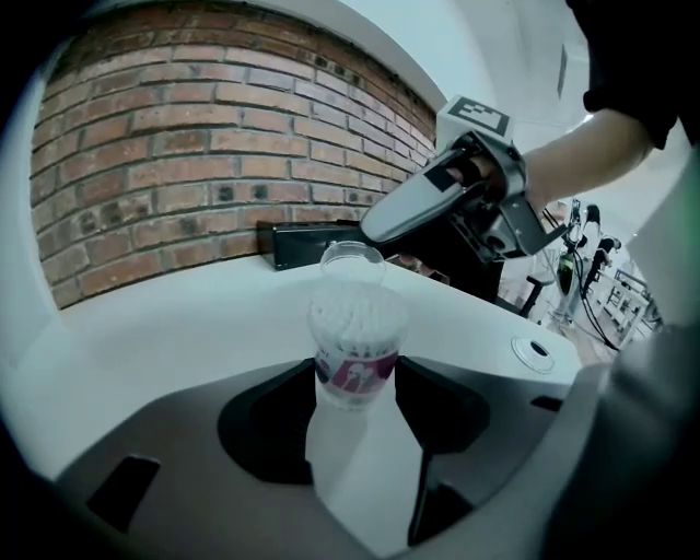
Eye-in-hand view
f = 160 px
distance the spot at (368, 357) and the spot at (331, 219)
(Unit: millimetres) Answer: About 473 mm.
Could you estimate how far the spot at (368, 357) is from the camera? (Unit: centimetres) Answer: About 7.1 cm.
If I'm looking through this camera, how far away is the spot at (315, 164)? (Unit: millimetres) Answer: About 388 mm.
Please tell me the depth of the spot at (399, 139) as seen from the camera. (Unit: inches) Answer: About 21.5 in.
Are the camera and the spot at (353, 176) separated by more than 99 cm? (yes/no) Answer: No.
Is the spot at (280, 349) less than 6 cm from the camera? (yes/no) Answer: No.
